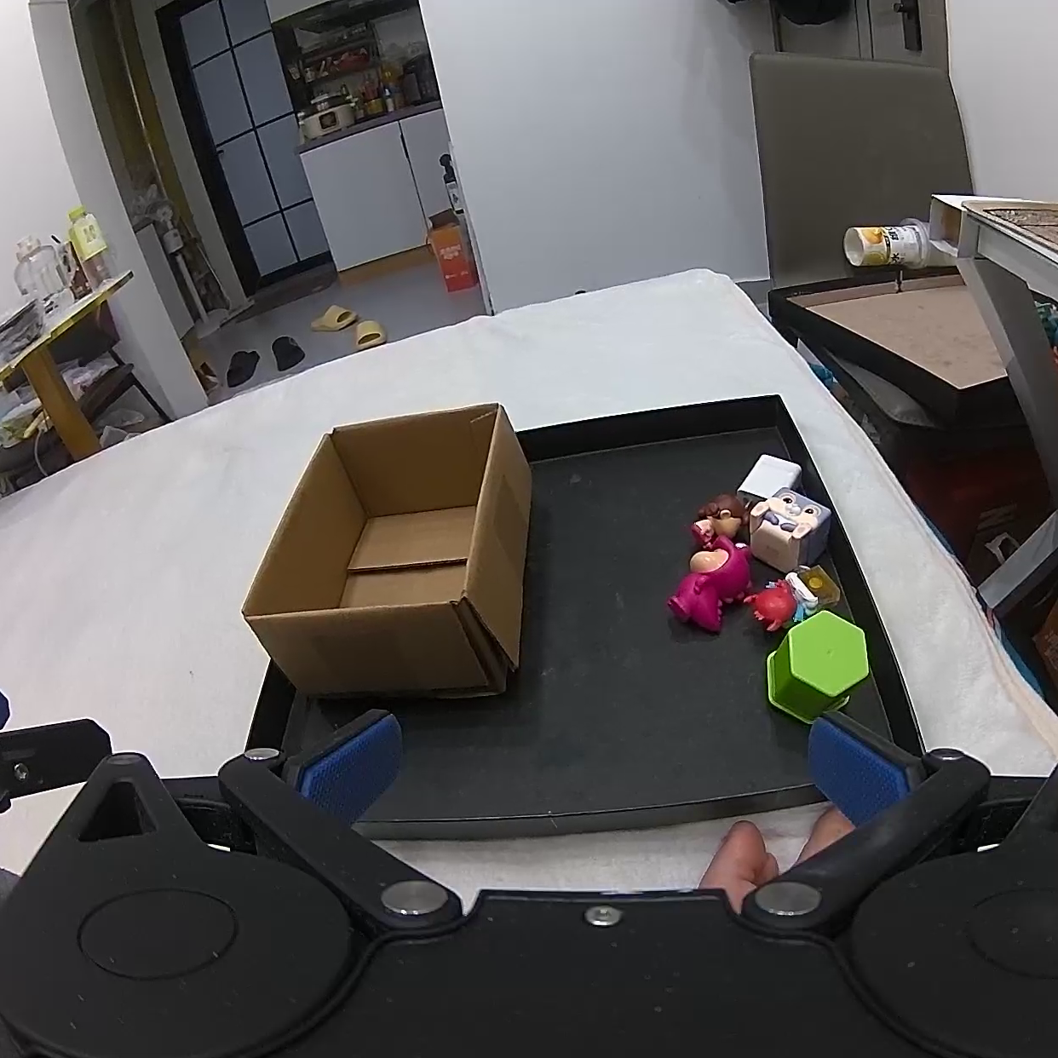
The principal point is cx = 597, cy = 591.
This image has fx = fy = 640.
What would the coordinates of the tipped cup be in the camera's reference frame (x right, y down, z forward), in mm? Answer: (413, -479, 788)
